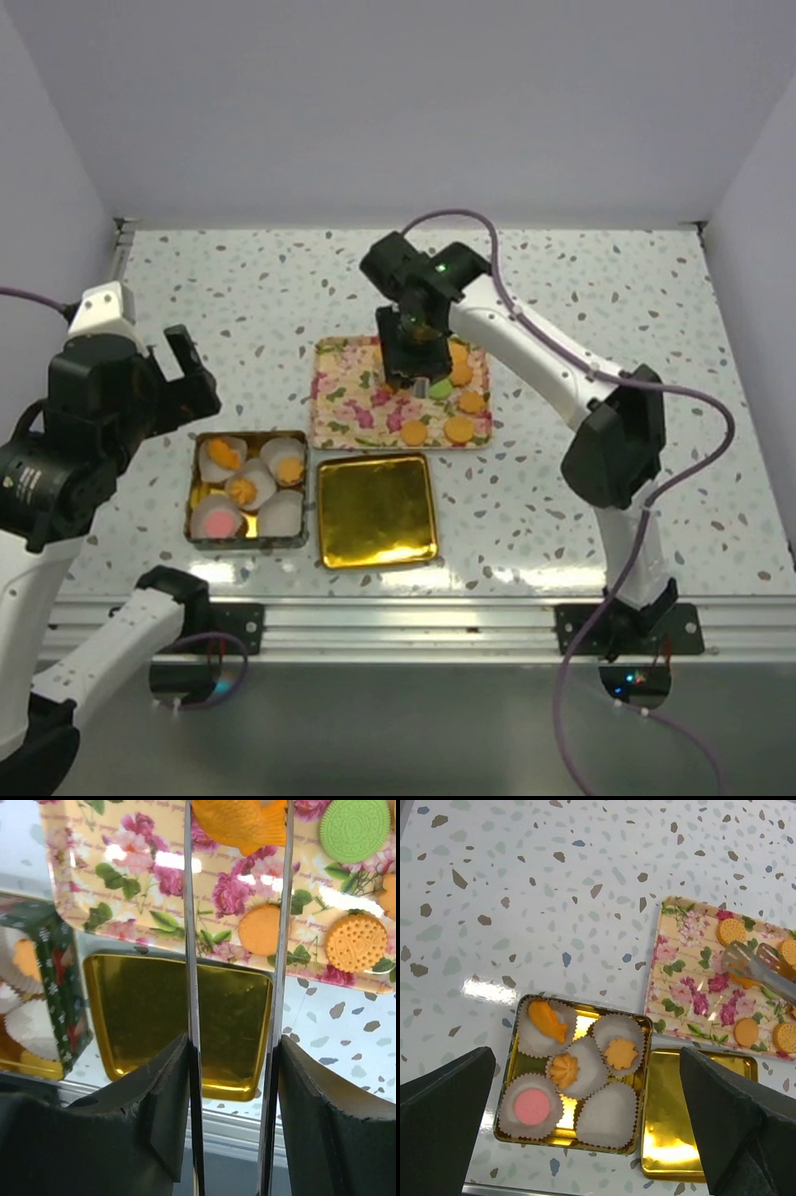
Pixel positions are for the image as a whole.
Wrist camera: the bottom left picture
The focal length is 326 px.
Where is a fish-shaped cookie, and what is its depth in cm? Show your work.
Location: (238, 819)
Edge pixels: (201, 827), (285, 827)
Apparent span = 285 - 201 = 84 px
True span: about 4.8 cm
Distance from the camera = focal length * true span / apparent span = 326 * 4.8 / 84 = 18.6 cm
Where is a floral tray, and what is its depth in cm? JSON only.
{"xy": [133, 883], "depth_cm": 25.4}
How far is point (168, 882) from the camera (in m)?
0.250
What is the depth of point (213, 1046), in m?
0.349
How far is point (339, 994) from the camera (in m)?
0.297
